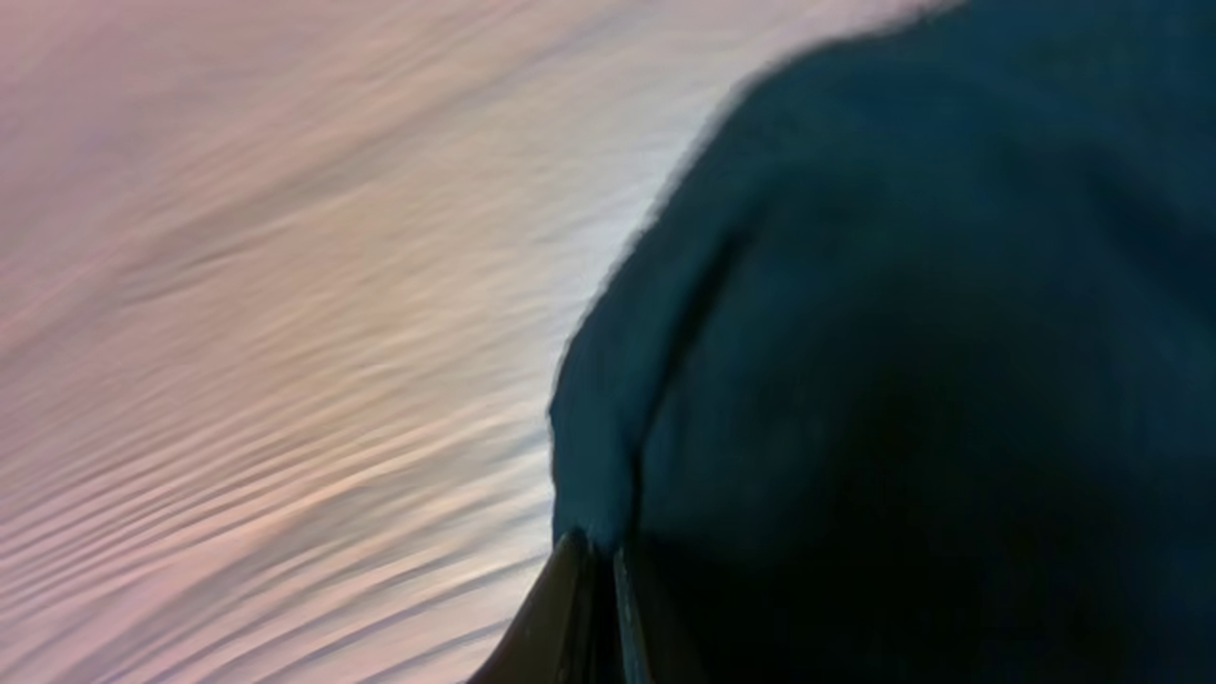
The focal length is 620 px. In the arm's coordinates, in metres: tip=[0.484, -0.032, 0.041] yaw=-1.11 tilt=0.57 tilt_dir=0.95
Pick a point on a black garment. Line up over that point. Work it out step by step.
Black garment: at (884, 411)
Going straight down, the gripper lands at: (661, 509)
Error right in the image: about 0.046 m
Error up in the image: about 0.023 m
Image right, in the arm's axes = (cos(yaw), sin(yaw)) = (cos(-1.11), sin(-1.11)) = (0.445, -0.896)
Image up, in the arm's axes = (-sin(yaw), cos(yaw)) = (0.896, 0.445)
Move = error right * image right + error up * image up = 0.046 * (0.445, -0.896) + 0.023 * (0.896, 0.445) = (0.041, -0.031) m
Target = tip + move = (0.484, -0.032) + (0.041, -0.031) = (0.525, -0.063) m
Distance to move = sqrt(0.041^2 + (-0.031)^2) = 0.051 m
Lined up before the move (within 0.02 m)? 0.051 >= 0.02, so no
